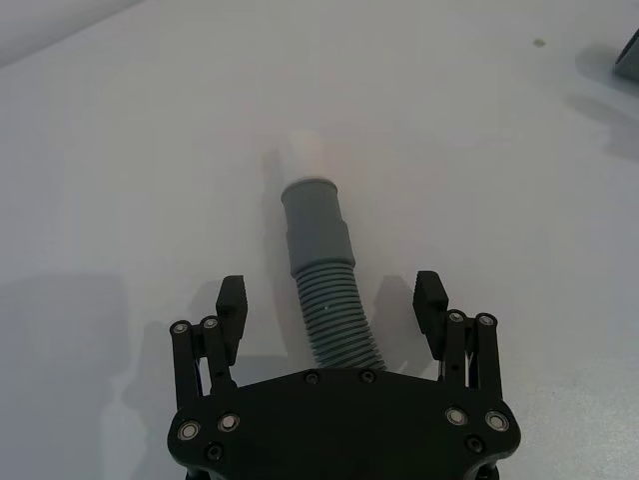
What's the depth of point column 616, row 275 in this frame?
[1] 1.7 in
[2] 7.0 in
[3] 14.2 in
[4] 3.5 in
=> 2
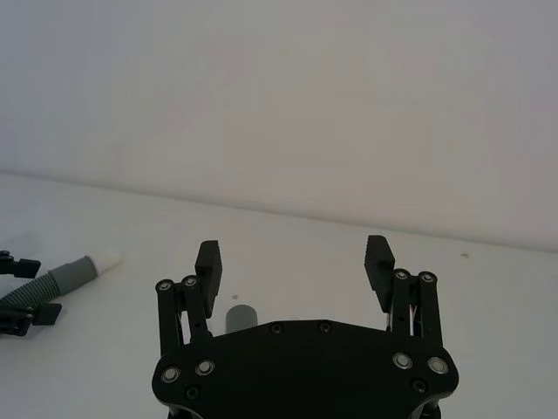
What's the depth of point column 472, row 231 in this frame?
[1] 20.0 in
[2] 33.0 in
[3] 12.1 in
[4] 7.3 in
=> 1
